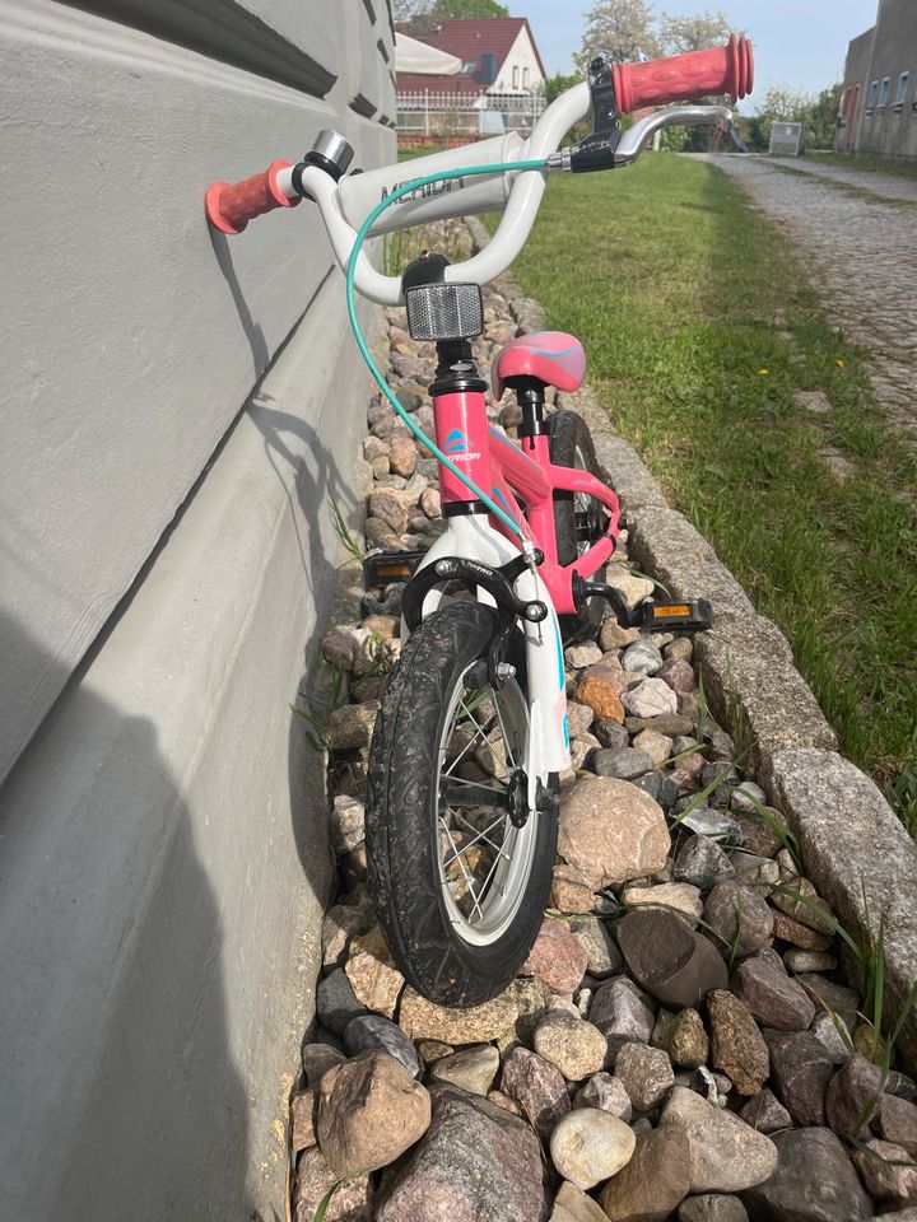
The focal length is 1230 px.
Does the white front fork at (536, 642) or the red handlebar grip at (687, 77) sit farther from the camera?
white front fork
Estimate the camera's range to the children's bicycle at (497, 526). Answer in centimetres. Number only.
95.4
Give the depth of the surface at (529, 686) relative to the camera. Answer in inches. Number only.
37.9
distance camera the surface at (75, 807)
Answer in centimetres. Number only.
66.0
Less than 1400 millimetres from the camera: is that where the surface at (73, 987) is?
yes
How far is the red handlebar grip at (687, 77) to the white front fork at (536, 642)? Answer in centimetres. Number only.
40.8
